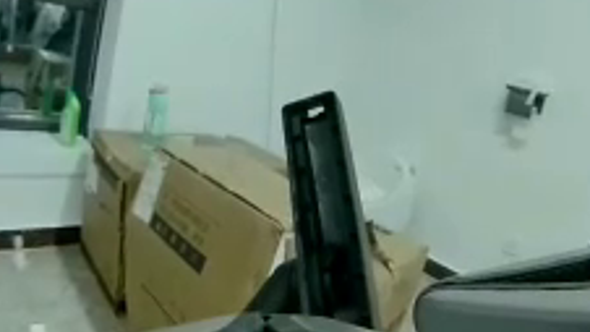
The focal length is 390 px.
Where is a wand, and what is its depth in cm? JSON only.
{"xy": [322, 202], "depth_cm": 26.0}
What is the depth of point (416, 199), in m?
2.112
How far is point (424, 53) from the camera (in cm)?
212.1
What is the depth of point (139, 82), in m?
1.607
